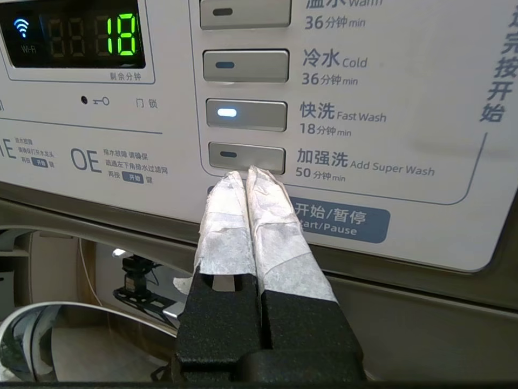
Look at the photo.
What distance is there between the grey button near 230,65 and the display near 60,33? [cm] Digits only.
7.8
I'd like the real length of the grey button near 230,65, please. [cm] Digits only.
3.0
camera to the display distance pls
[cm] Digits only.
14.4
